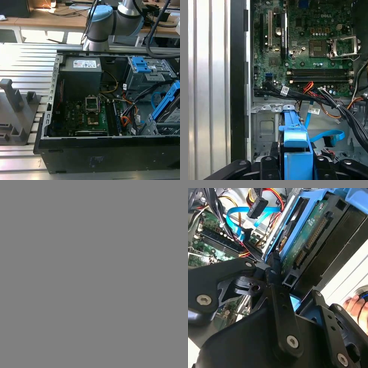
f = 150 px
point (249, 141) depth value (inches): 8.4
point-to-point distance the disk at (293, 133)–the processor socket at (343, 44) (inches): 12.7
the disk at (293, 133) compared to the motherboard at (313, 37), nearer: disk
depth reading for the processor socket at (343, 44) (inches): 14.4
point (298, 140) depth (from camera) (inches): 4.4
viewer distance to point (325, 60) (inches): 14.4
